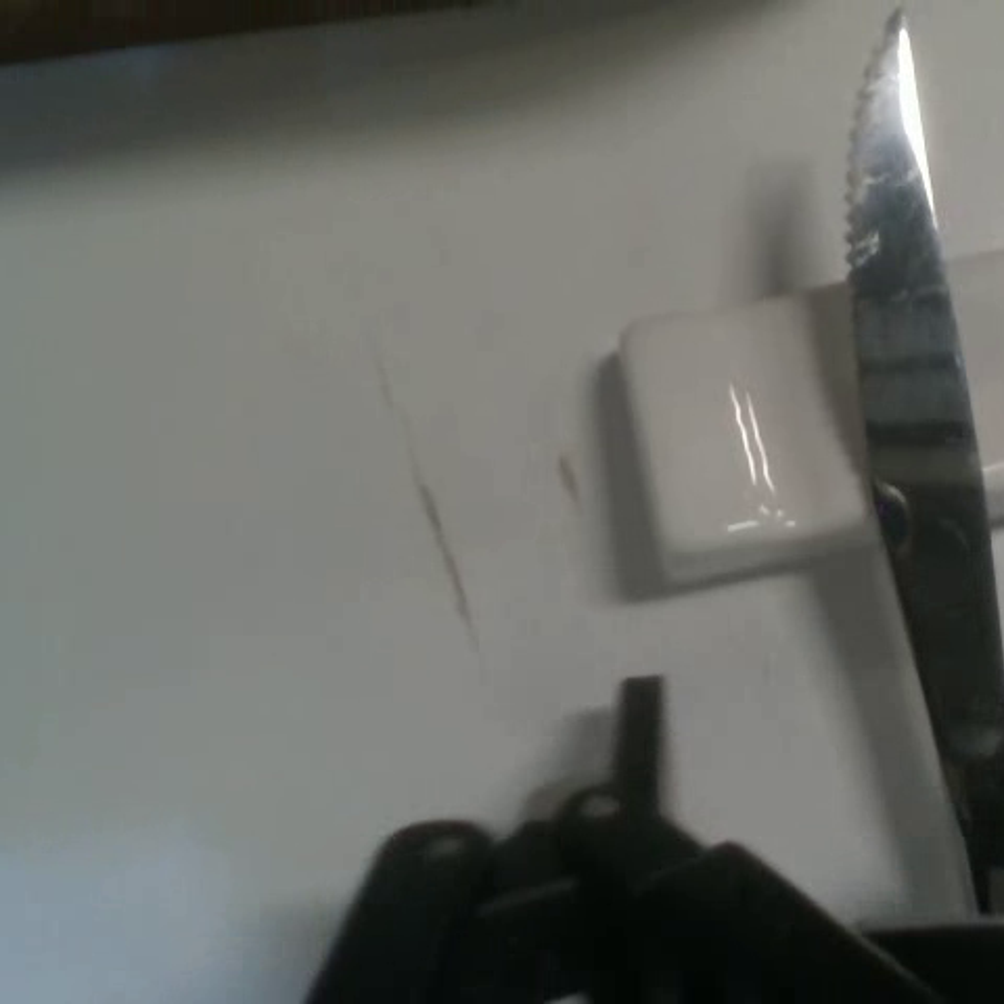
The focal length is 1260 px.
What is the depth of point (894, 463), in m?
0.196
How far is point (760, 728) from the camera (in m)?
0.210
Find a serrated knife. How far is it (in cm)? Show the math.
Pixel: (923, 503)
Endpoints: (871, 471), (976, 454)
Size in the image = √((976 − 871)² + (471 − 454)²) = 106 px
Physical size ≈ 1.6 cm
Distance = focal length × physical size ÷ size in the image = 1260 × 1.6 ÷ 106 = 19.0 cm
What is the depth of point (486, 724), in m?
0.209
